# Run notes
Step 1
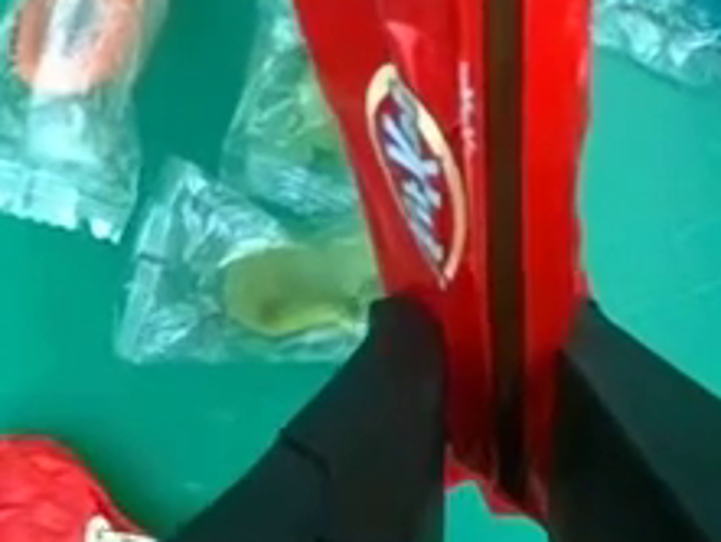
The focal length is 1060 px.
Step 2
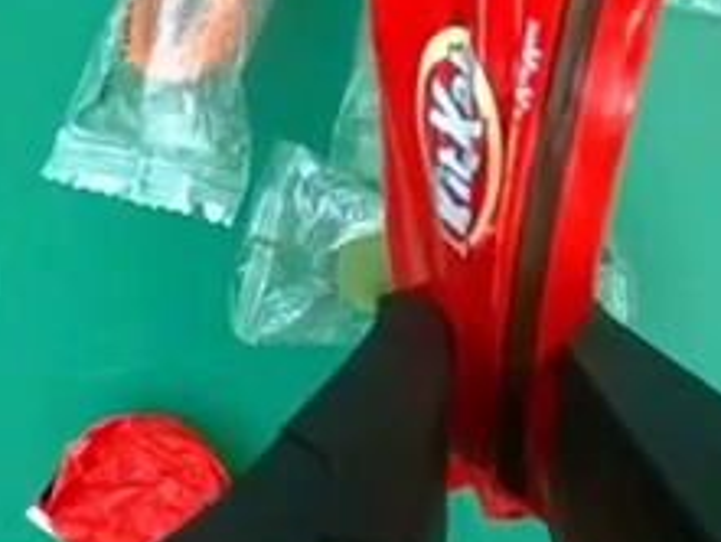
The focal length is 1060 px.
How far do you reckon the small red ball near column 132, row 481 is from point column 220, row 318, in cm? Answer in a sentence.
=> The estimated distance from point column 220, row 318 to the small red ball near column 132, row 481 is 3.4 centimeters.
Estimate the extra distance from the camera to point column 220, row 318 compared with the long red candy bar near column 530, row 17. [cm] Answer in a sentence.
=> The extra depth of point column 220, row 318 over the long red candy bar near column 530, row 17 is 12.1 centimeters.
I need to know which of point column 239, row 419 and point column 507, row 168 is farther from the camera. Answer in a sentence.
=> Of point column 239, row 419 and point column 507, row 168, the more distant from the viewpoint is point column 239, row 419.
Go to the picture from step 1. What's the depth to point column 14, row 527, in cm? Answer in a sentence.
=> Point column 14, row 527 is at a depth of 18.6 centimeters.
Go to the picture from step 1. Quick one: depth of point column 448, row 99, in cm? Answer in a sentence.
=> Along the camera's viewing axis, point column 448, row 99 is 8.7 centimeters out.
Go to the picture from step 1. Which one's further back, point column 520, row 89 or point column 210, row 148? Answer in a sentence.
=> Of point column 520, row 89 and point column 210, row 148, the more remote from the camera is point column 210, row 148.
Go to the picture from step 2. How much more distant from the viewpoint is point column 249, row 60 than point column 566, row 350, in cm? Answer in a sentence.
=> Depth-wise, point column 249, row 60 exceeds point column 566, row 350 by 10.3 centimeters.
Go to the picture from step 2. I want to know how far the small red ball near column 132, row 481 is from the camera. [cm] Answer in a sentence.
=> The distance from the camera to the small red ball near column 132, row 481 comes out to 19.3 centimeters.
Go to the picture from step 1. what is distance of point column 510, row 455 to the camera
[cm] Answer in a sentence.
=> The distance from the camera to point column 510, row 455 comes out to 9.9 centimeters.
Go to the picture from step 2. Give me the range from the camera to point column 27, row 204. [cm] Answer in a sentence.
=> Point column 27, row 204 appears at a camera distance of 20.4 centimeters.
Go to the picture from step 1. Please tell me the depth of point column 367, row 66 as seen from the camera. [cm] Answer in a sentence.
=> The camera is separated from point column 367, row 66 by 9.3 centimeters.
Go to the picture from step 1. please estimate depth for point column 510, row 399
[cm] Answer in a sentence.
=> Measured from the camera, point column 510, row 399 is 9.6 centimeters away.
